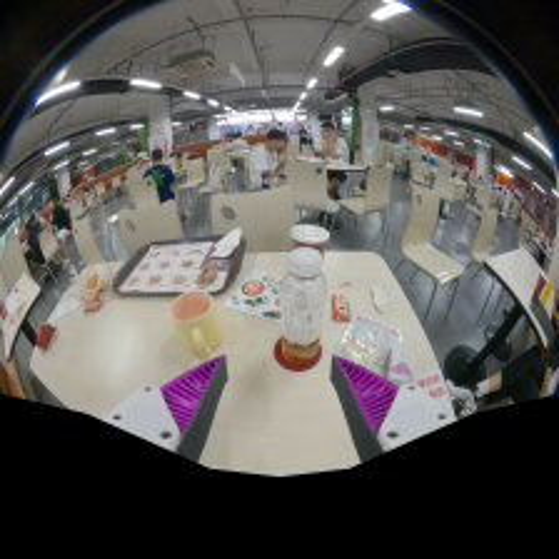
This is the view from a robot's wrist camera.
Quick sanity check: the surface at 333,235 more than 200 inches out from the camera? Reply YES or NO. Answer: NO
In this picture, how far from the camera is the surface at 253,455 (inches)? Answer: Approx. 9.3 inches
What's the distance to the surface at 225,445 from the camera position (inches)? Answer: Approx. 9.8 inches
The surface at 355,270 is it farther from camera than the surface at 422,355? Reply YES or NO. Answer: YES
